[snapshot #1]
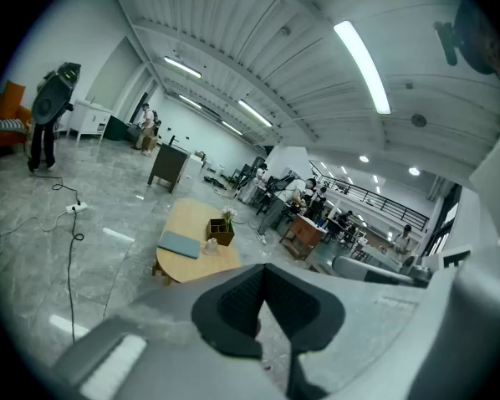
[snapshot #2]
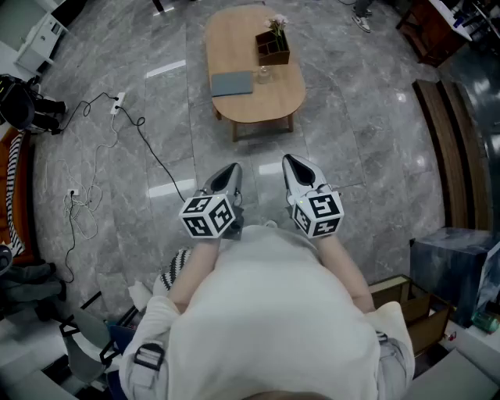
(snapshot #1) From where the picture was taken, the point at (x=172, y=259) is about 1.7 ft away.
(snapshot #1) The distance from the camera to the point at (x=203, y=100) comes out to 13.2 ft.
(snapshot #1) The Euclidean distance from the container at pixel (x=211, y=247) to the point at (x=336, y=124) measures 9.6 ft.
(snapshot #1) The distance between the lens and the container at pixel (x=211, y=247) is 2.3 ft.
